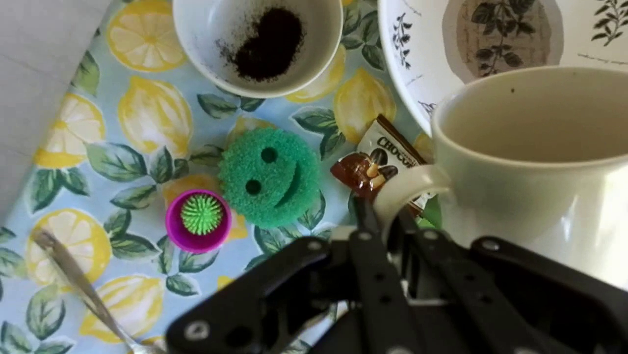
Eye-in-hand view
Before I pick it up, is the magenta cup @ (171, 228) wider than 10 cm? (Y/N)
N

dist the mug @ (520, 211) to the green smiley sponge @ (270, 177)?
Straight line: 24.5 cm.

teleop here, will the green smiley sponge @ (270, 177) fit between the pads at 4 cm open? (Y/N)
N

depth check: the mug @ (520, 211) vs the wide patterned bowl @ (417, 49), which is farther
I think the wide patterned bowl.

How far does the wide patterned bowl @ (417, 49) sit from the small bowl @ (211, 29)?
Estimated: 20.1 cm.

